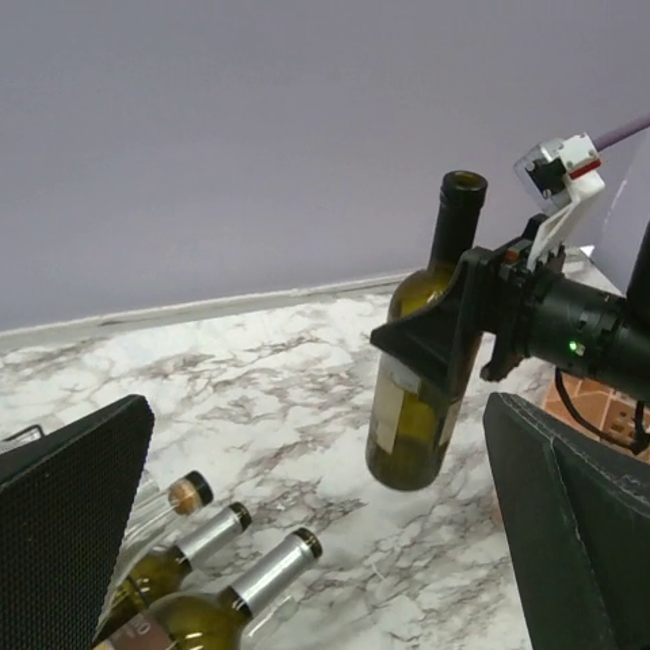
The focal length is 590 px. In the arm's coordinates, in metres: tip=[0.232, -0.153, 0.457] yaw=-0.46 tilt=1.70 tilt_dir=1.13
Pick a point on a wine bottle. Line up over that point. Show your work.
Wine bottle: pixel (413, 412)
Spot straight below the gripper: below the image
Error right in the image ≈ 0.091 m
Error up in the image ≈ 0.202 m
Image right, in the arm's axes = (cos(yaw), sin(yaw)) = (cos(-0.46), sin(-0.46)) = (0.896, -0.444)
Image up, in the arm's axes = (-sin(yaw), cos(yaw)) = (0.444, 0.896)
Move = error right × image right + error up × image up = 0.091 × (0.896, -0.444) + 0.202 × (0.444, 0.896) = (0.171, 0.141) m
Target = tip + move = (0.232, -0.153) + (0.171, 0.141) = (0.403, -0.012) m
Length of the move = √(0.171² + 0.141²) = 0.222 m
Lined up already (within 0.02 m)? 0.222 ≥ 0.02, so no
